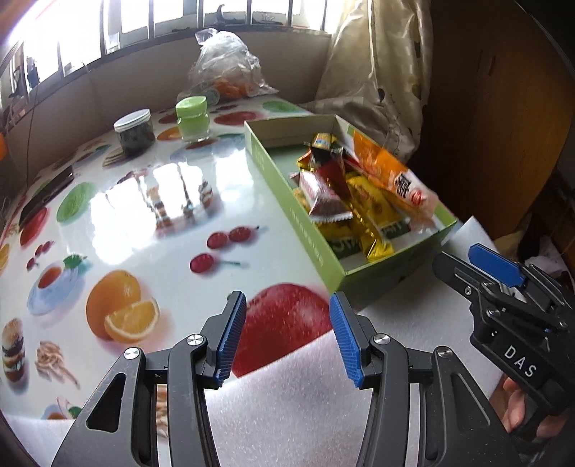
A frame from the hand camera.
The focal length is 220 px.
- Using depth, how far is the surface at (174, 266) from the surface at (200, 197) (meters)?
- Around 0.086 meters, point to point.
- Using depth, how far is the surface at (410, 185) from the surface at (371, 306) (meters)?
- Around 0.108 meters, point to point.
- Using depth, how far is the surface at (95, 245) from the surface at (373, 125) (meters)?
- Around 0.717 meters, point to point.
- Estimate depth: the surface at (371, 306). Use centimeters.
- Maybe 15.1 centimeters.
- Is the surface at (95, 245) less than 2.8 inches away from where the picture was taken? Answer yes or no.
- No.
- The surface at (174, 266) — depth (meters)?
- Close to 0.167 meters.
